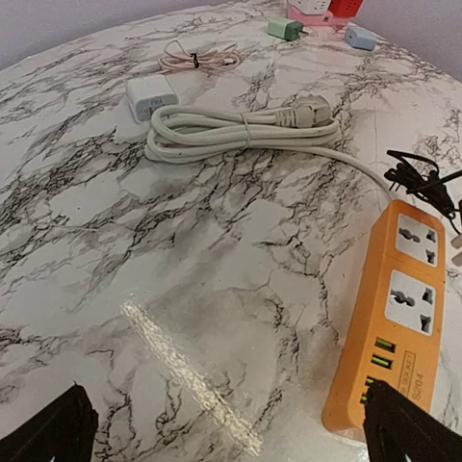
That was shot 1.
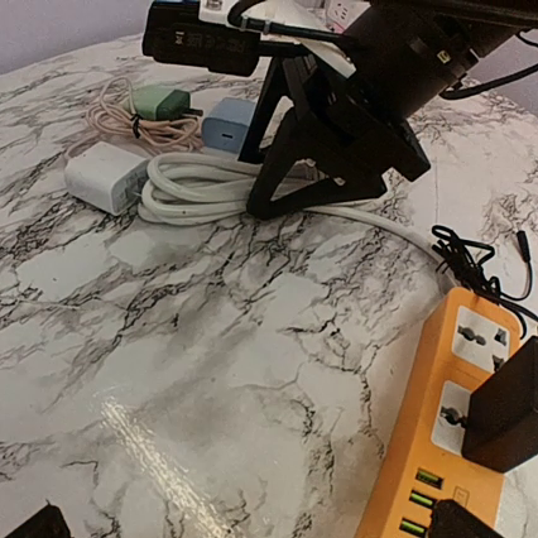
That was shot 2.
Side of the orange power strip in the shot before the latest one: right.
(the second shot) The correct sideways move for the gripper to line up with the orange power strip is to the right.
